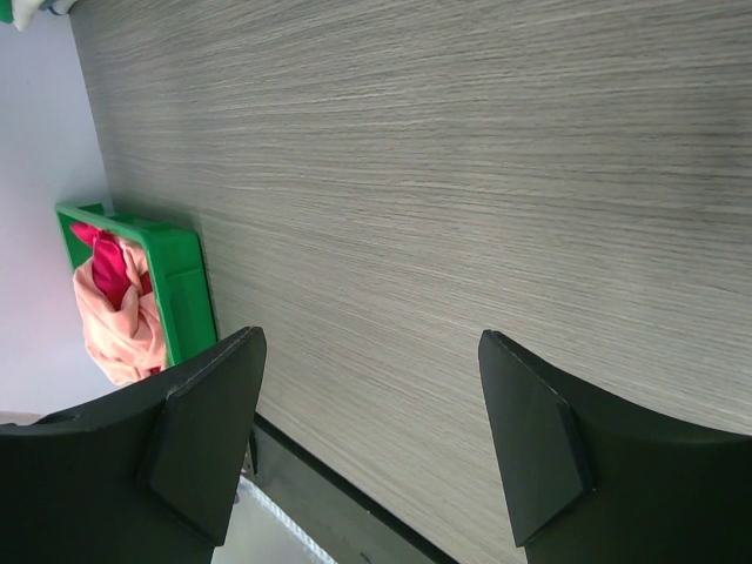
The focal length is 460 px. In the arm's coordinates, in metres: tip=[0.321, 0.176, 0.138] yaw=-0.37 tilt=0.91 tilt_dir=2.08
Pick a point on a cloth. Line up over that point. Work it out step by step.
Cloth: pixel (123, 337)
Going straight down, the gripper lands at: (543, 260)
Gap right in the image ≈ -0.406 m
Gap up in the image ≈ -0.158 m
Image right, in the arm's axes = (cos(yaw), sin(yaw)) = (cos(-0.37), sin(-0.37)) = (0.932, -0.362)
Image up, in the arm's axes = (-sin(yaw), cos(yaw)) = (0.362, 0.932)
Move = gap right × image right + gap up × image up = -0.406 × (0.932, -0.362) + (-0.158) × (0.362, 0.932) = (-0.436, 0.000) m
Target = tip + move = (0.321, 0.176) + (-0.436, 0.000) = (-0.115, 0.176) m
Distance to move = √((-0.436)² + 0.000²) = 0.436 m
Lined up before the move (within 0.02 m)? 0.436 ≥ 0.02, so no
